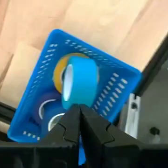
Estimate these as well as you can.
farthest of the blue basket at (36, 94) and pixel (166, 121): pixel (166, 121)
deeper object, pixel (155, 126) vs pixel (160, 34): pixel (155, 126)
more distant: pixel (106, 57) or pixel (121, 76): pixel (121, 76)
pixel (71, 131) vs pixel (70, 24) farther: pixel (70, 24)
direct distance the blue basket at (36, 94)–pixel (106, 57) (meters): 0.112
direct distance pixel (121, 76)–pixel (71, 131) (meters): 0.154
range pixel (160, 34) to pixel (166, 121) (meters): 1.179
